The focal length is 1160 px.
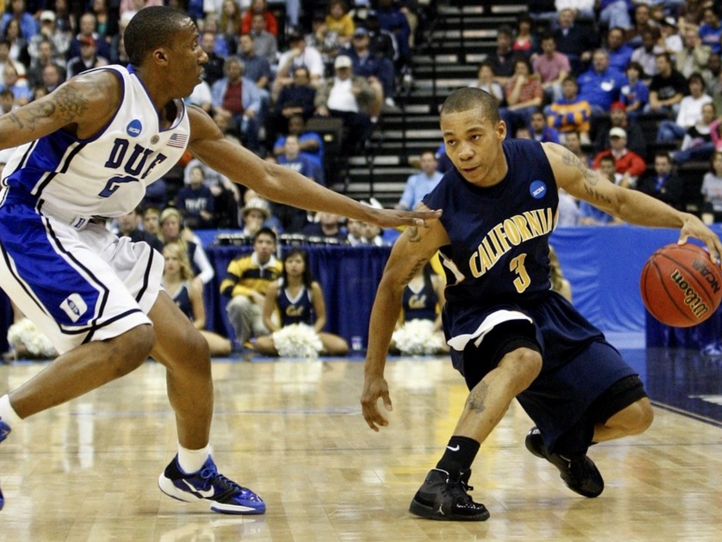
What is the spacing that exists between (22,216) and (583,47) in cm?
1363

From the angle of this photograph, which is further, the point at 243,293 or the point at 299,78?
the point at 299,78

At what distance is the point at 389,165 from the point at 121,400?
8988 mm

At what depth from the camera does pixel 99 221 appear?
4.32 meters

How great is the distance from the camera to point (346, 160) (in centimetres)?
1587

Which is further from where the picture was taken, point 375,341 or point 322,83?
point 322,83

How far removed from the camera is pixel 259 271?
11.7 metres

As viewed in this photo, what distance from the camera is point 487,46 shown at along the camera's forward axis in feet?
58.6

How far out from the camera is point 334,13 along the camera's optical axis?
1716cm

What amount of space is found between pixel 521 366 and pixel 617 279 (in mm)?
8471

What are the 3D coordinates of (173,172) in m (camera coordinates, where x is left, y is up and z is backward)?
(2.41, 1.26, -14.88)

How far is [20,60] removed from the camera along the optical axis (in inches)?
694

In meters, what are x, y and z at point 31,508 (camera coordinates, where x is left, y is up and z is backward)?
(1.25, -0.90, -4.40)

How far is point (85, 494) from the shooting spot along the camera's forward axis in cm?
470

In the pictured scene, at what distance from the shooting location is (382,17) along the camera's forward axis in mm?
17249

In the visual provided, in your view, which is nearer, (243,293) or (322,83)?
(243,293)

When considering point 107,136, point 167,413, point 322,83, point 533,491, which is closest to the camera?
point 107,136

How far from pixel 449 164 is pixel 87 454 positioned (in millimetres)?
8976

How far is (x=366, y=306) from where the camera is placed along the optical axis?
11.9 m

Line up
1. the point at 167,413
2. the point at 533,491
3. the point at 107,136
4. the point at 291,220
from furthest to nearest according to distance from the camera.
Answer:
the point at 291,220
the point at 167,413
the point at 533,491
the point at 107,136

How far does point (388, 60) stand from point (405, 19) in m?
1.17

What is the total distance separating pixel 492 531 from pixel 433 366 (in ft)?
21.5

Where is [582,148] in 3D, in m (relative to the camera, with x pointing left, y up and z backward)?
(-2.86, 1.58, -14.98)
